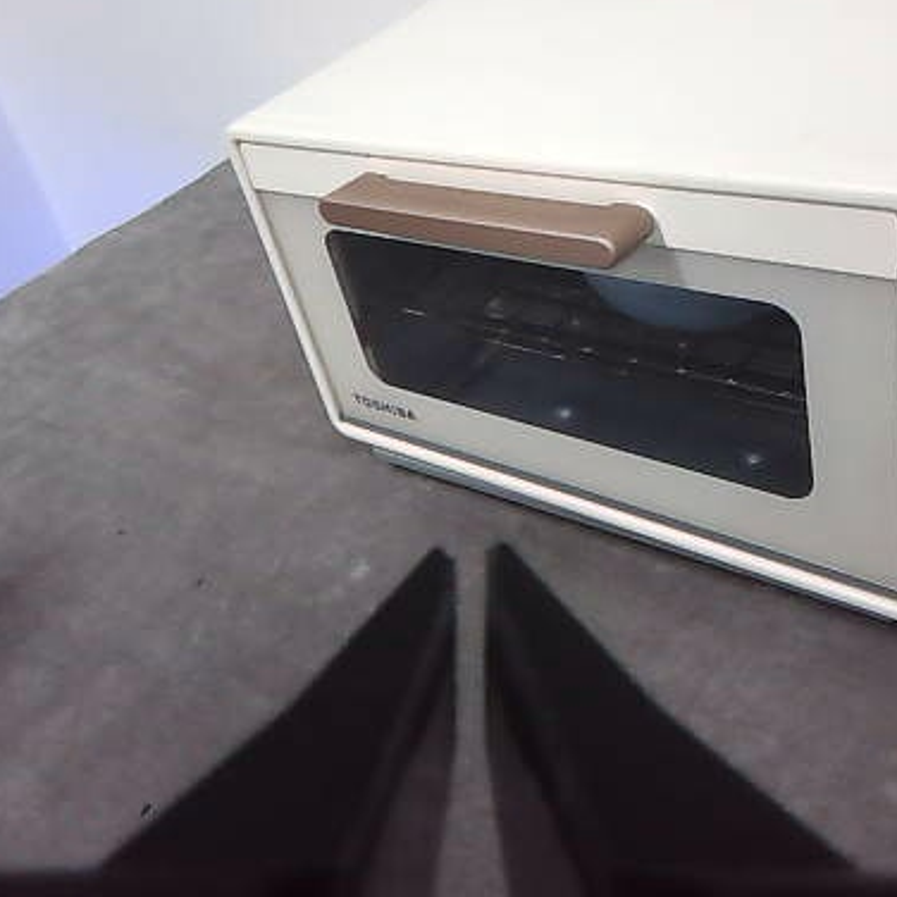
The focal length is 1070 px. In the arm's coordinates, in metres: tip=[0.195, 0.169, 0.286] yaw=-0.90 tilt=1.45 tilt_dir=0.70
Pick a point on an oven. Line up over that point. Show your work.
Oven: at (733, 280)
Going straight down, the gripper lands: below the picture
Gap right in the picture ≈ 0.068 m
Gap up in the picture ≈ 0.222 m
Picture right, in the arm's axes = (cos(yaw), sin(yaw)) = (cos(-0.90), sin(-0.90)) = (0.622, -0.783)
Picture up, in the arm's axes = (-sin(yaw), cos(yaw)) = (0.783, 0.622)
Move = gap right * picture right + gap up * picture up = 0.068 * (0.622, -0.783) + 0.222 * (0.783, 0.622) = (0.216, 0.085) m
Target = tip + move = (0.195, 0.169) + (0.216, 0.085) = (0.411, 0.254) m
Length of the move = sqrt(0.216^2 + 0.085^2) = 0.232 m
Already lined up (within 0.02 m)? 0.232 >= 0.02, so no
